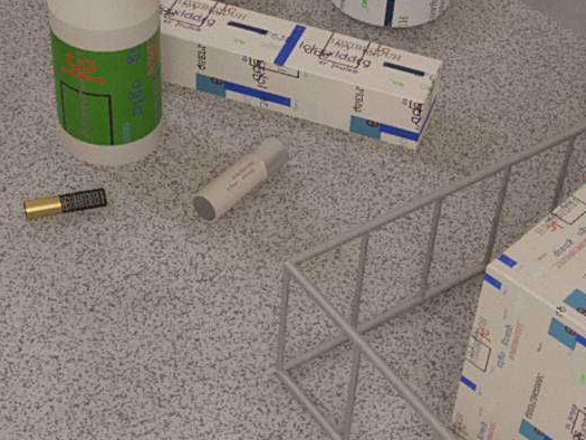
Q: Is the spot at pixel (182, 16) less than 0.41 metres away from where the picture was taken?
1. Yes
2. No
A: 2.
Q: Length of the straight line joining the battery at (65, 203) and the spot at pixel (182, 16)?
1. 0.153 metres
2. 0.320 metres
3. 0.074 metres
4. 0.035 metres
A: 1.
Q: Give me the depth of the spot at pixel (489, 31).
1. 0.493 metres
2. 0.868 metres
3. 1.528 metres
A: 2.
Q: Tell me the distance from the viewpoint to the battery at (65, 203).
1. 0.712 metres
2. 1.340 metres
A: 1.
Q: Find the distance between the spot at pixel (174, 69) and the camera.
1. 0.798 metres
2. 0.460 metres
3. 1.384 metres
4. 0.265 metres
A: 1.
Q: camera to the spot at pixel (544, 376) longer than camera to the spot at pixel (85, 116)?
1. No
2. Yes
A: 1.
